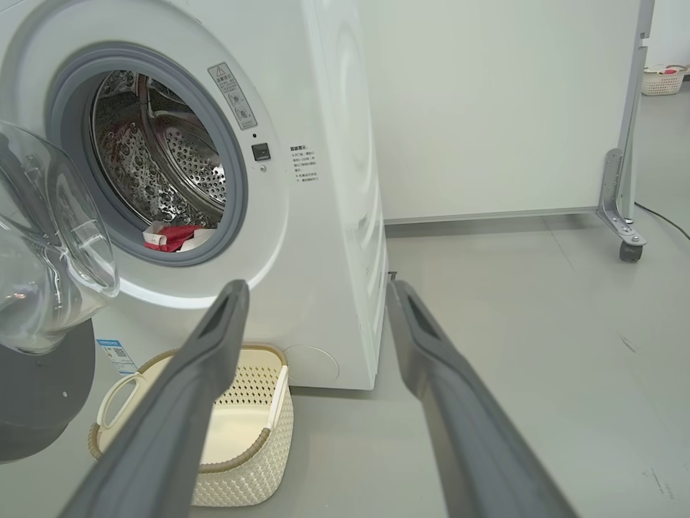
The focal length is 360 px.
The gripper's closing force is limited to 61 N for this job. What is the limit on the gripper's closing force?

61 N.

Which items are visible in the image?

Washing machine, baskets, red and white fabric, white panel on a wheeled stand, gripper fingers.

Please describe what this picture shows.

A two-fingered gripper faces an open white front-loading washing machine with red and white fabric inside, and a cream basket stands on the grey floor below it.

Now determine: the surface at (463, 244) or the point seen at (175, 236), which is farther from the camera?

Of the pair the surface at (463, 244) and the point seen at (175, 236), the one farther out is the surface at (463, 244).

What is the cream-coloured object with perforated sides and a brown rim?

A laundry basket.

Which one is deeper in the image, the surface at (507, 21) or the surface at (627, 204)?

Between the surface at (627, 204) and the surface at (507, 21), the object deeper in the scene is the surface at (627, 204).

